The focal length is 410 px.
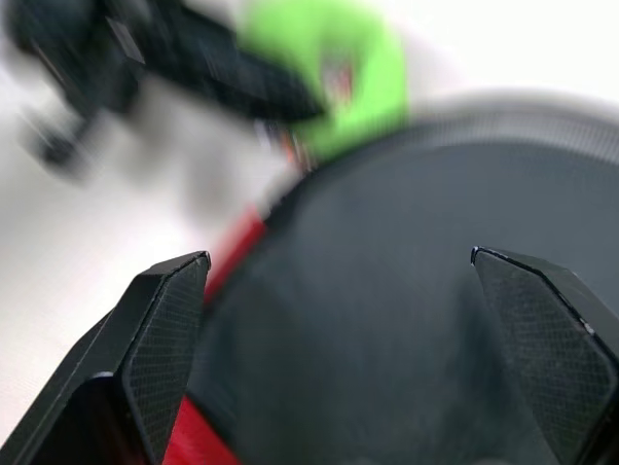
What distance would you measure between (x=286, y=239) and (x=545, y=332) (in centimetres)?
7.8

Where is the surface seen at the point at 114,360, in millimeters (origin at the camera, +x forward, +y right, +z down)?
(60, -29, 19)

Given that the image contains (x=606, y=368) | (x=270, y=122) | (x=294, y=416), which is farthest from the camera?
(x=270, y=122)

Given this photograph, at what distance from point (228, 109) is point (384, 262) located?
76mm

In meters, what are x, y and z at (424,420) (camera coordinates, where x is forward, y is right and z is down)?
(0.104, 0.029, 0.048)

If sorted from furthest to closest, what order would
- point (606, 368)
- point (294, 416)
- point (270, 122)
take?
point (270, 122), point (294, 416), point (606, 368)

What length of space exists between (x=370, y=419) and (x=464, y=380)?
0.086 ft

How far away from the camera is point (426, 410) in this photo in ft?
0.344

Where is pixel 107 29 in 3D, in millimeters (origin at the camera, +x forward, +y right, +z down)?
(123, -63, -64)

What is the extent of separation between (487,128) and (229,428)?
0.449 feet

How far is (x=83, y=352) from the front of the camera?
6.2cm

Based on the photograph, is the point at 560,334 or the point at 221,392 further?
the point at 221,392

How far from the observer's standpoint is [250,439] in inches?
4.10

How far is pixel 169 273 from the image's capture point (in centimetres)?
8.0

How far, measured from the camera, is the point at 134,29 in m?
0.124

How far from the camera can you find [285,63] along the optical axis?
0.462 feet

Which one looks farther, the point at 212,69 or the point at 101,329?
the point at 212,69

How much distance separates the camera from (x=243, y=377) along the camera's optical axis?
11.0 centimetres

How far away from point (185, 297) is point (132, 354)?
26 millimetres

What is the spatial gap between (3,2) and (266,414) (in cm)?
14.0

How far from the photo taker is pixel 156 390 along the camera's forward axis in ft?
0.229

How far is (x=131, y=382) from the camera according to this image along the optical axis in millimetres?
61

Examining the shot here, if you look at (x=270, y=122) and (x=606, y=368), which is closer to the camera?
(x=606, y=368)
